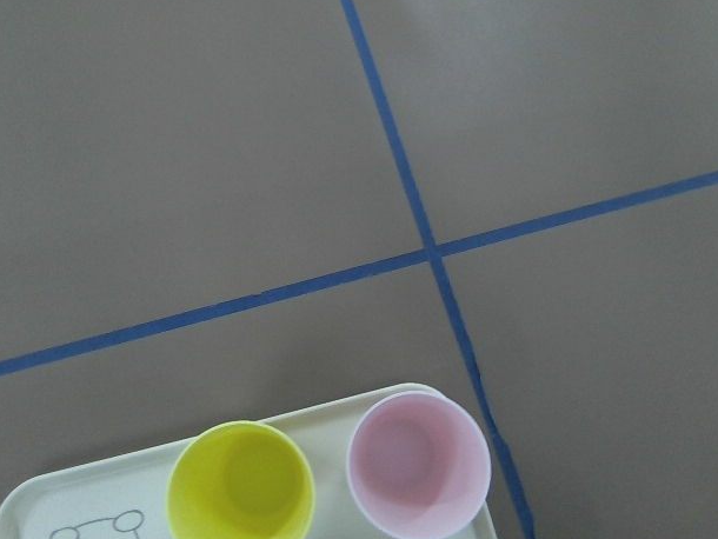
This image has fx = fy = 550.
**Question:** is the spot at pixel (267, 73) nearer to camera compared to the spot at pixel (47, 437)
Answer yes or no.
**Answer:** no

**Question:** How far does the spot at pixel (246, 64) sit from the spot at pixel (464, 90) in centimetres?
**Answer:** Around 17.8 cm.

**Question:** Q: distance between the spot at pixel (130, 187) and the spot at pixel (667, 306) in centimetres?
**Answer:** Somewhere around 41.1 cm.

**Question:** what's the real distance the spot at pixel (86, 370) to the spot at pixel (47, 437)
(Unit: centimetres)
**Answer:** Close to 4.9 cm.

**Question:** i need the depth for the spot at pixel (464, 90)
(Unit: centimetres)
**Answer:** Depth: 44.5 cm.

